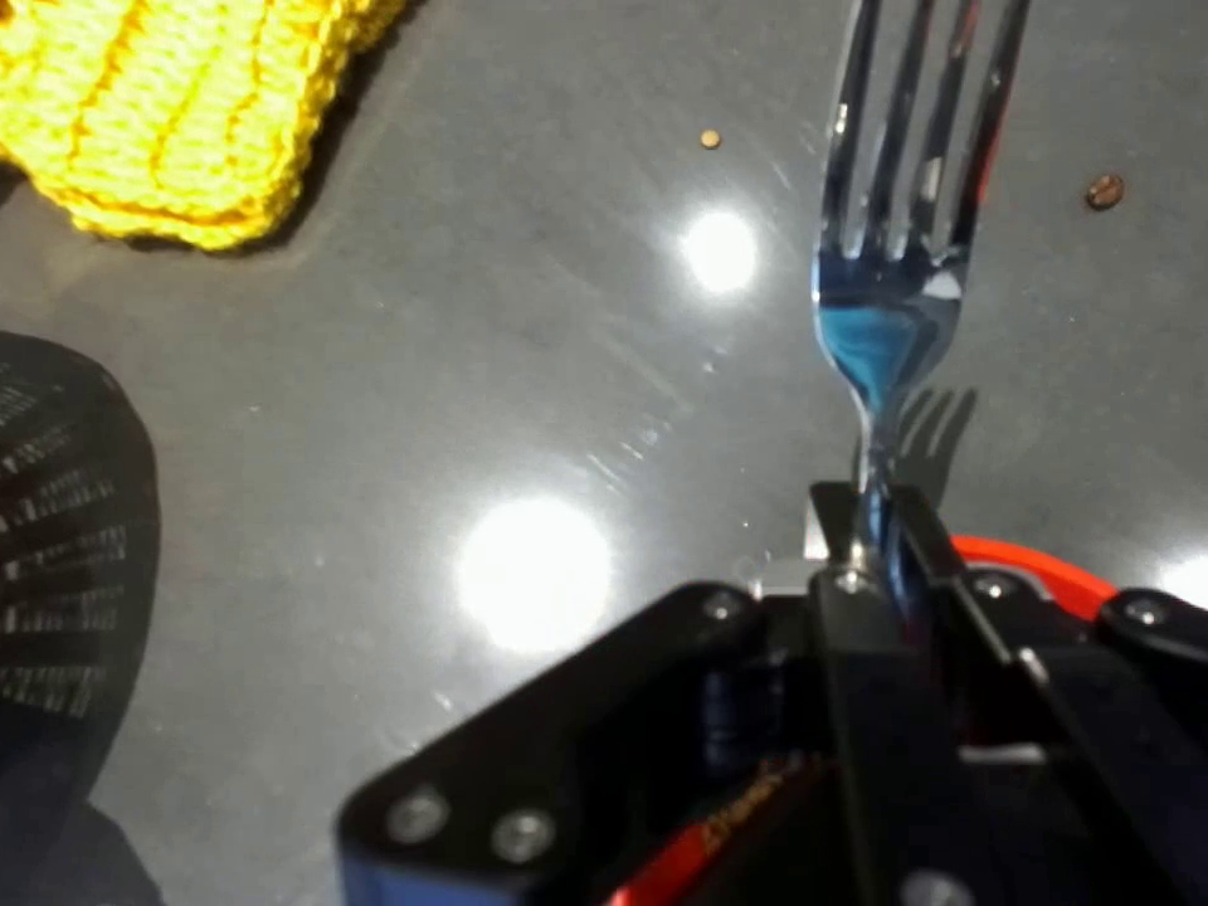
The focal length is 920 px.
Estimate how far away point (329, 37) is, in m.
0.260
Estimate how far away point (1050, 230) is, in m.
0.276
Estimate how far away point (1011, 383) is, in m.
0.266
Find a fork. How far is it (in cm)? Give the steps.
Pixel: (889, 285)
Endpoints: (814, 264), (962, 296)
Apparent size = sqrt((962 - 814)**2 + (296 - 264)**2) = 151 px
Actual size ~ 2.5 cm
Depth = focal length * actual size / apparent size = 920 * 2.5 / 151 = 15.2 cm
